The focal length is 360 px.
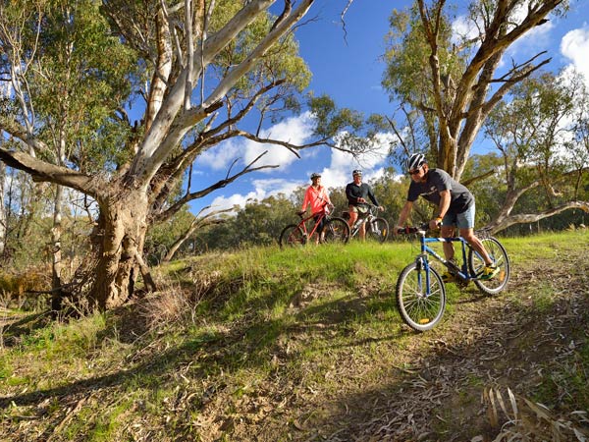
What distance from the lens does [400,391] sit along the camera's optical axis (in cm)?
342

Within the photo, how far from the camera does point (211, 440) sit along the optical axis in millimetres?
3377

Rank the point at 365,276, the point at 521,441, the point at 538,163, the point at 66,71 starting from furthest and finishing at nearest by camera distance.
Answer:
the point at 538,163, the point at 66,71, the point at 365,276, the point at 521,441

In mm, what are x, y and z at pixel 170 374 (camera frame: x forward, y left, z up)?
(4385, 1515, -1884)

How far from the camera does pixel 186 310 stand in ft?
19.2

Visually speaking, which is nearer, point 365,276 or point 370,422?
point 370,422

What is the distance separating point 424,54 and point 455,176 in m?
5.61

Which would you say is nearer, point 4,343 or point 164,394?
point 164,394

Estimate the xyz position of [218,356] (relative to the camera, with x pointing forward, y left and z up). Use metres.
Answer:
(4.53, 0.96, -1.71)

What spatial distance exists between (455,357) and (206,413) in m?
2.69

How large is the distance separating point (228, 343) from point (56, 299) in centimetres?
488

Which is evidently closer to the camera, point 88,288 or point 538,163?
point 88,288

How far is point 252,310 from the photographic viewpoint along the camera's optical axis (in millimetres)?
5495

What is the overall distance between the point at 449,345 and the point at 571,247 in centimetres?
569

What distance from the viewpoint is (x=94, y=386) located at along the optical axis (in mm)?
4532

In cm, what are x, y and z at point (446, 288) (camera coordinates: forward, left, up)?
(533, -230, -102)

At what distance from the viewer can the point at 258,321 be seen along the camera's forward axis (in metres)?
5.12

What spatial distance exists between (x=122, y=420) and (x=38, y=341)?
10.2 ft

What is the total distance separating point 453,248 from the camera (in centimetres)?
489

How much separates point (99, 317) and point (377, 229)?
252 inches

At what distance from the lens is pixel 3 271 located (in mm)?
15719

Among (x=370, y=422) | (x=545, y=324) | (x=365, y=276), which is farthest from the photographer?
(x=365, y=276)

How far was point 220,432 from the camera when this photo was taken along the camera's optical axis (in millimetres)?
3438
